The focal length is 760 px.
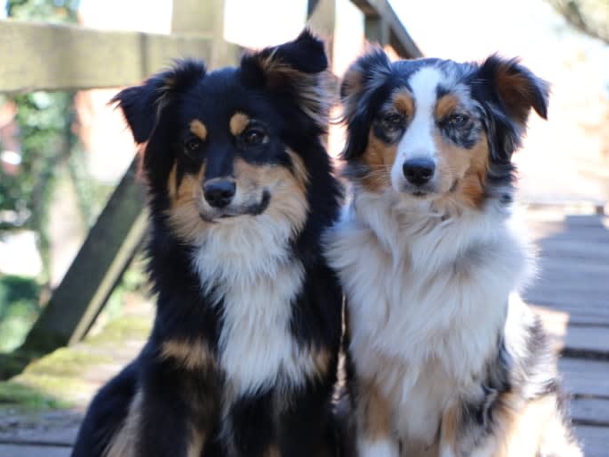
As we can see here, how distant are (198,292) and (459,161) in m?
0.90

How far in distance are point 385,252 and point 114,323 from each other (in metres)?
2.06

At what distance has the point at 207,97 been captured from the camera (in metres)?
2.37

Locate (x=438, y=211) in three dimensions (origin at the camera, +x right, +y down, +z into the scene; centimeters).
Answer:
(43, -5, 242)

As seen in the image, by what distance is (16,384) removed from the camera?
10.4 feet

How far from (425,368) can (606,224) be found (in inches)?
205

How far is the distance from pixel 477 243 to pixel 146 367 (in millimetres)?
1093

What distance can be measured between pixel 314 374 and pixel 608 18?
8.37m

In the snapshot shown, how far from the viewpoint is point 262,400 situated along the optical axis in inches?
88.9

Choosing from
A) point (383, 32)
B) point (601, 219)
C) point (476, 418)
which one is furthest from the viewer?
point (601, 219)

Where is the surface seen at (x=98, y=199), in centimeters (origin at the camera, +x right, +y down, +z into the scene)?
(-174, -24, 645)

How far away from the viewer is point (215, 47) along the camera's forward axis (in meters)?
2.98

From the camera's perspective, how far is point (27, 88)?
1.94 m

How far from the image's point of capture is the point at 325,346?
7.56 ft

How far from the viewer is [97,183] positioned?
257 inches

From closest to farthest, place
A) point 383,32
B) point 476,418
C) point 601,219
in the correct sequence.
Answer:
point 476,418, point 383,32, point 601,219

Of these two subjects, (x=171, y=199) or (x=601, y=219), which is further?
(x=601, y=219)

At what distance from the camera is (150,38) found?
2.70 metres

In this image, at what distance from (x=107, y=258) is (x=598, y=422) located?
6.78 ft

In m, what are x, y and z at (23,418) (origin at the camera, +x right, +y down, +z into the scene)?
(-1.04, 0.71, 2.84)

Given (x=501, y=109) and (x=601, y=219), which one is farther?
(x=601, y=219)

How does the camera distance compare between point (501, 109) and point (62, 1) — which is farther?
point (62, 1)

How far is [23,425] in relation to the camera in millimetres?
2788
